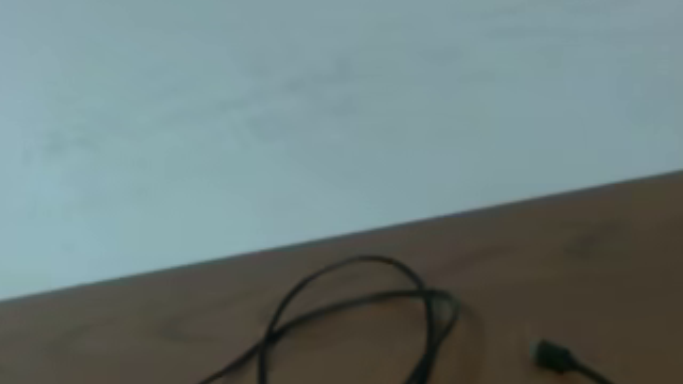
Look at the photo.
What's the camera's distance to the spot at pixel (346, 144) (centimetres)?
Roughly 57.6 centimetres.
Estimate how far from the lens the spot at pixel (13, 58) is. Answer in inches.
About 23.5 inches.
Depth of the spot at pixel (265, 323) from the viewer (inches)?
The depth is 20.7 inches.
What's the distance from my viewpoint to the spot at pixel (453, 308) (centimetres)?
Roughly 47.1 centimetres.
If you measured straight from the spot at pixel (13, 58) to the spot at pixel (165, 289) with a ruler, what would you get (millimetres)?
approx 233 millimetres
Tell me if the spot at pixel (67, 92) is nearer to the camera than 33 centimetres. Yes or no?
No
